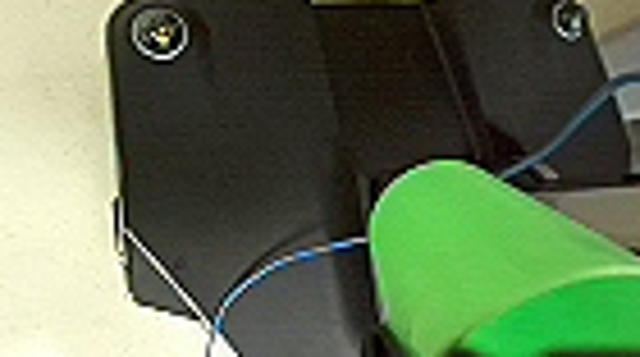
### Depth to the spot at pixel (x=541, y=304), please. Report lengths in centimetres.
Approximately 16.2 cm.

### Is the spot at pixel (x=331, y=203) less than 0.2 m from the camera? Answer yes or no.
no

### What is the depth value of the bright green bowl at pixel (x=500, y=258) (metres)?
It's about 0.113 m away.

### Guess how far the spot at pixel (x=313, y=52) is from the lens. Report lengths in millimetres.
455 mm.

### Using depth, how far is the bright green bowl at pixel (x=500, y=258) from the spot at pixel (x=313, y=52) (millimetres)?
~383 mm

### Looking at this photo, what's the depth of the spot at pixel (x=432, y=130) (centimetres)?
52.2 cm, roughly.

